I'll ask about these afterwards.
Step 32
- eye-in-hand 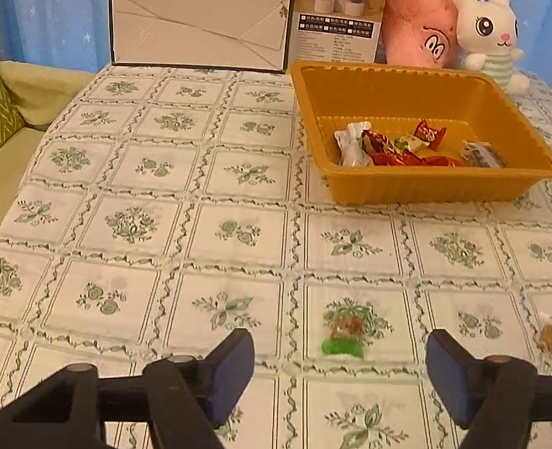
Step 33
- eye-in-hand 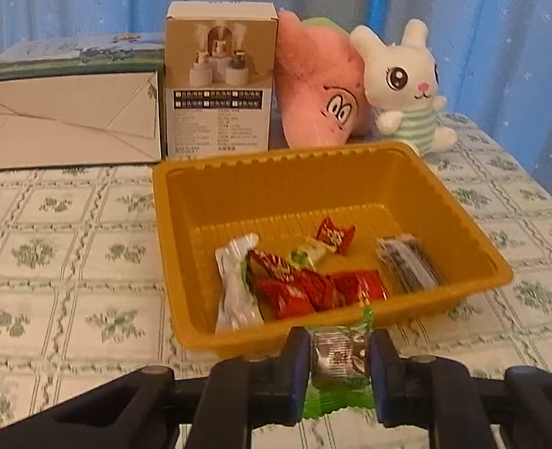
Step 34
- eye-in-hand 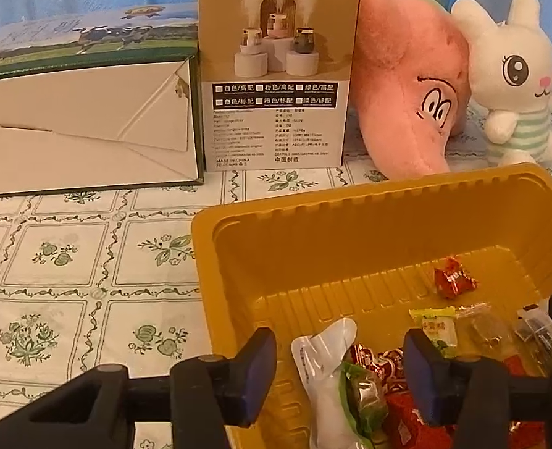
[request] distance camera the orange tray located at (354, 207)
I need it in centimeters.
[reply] ~30.0 centimeters
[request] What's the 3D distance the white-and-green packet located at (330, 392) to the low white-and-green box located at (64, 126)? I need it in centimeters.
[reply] ~31.0 centimeters
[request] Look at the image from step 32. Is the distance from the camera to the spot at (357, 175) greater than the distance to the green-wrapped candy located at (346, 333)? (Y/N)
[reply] Y
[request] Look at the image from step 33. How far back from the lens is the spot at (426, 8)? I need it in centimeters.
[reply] ~68.1 centimeters
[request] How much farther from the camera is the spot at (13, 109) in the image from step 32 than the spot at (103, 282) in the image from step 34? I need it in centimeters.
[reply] 78.0 centimeters
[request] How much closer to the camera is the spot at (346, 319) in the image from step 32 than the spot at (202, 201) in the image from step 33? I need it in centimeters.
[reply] 12.6 centimeters
